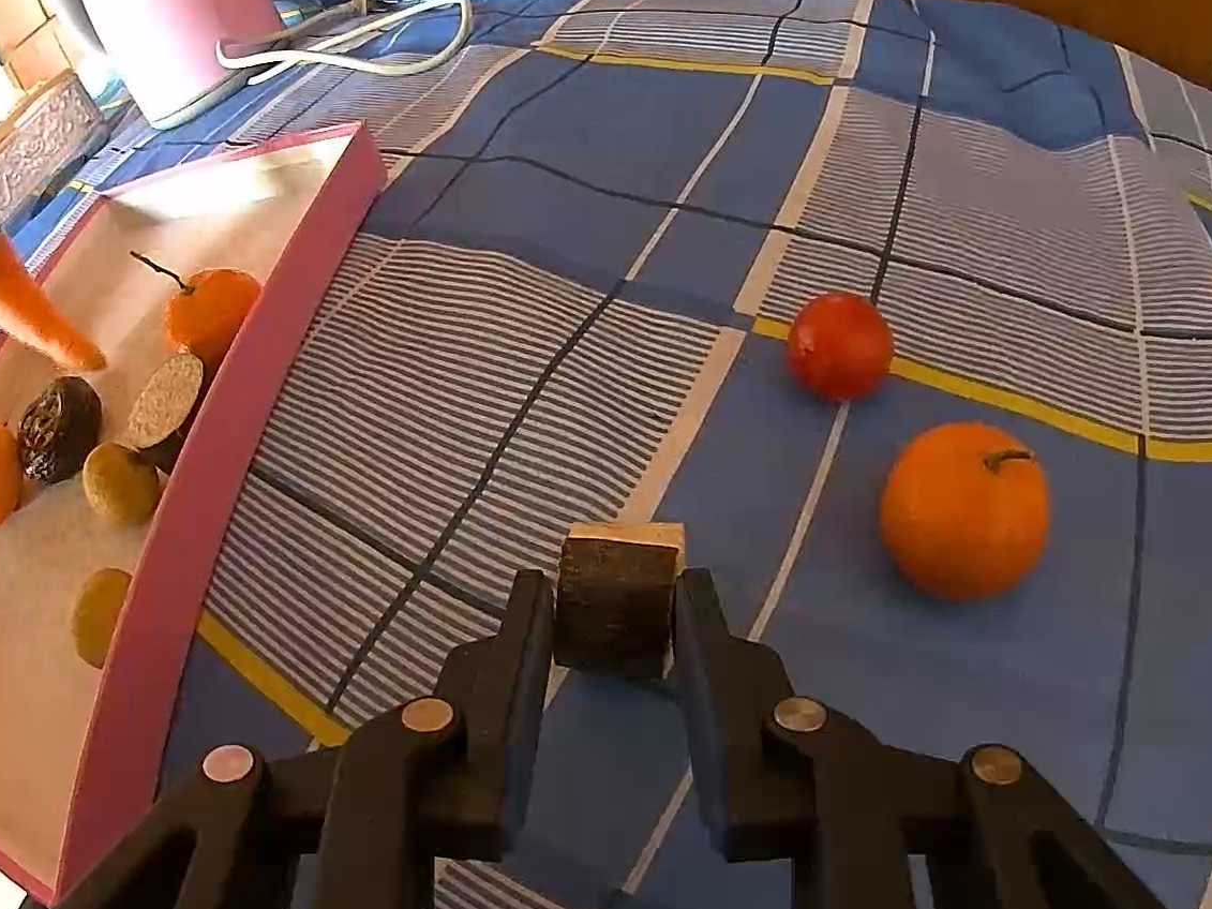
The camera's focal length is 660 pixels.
Q: Is the breadth of the small red fruit at (841, 339) smaller than 5 centimeters? Yes or no?
A: yes
Q: The orange at (967, 494) — depth? Roughly is fine.
A: 12 centimeters
Q: Report the depth value at the small red fruit at (841, 339). Roughly is fine.
A: 16 centimeters
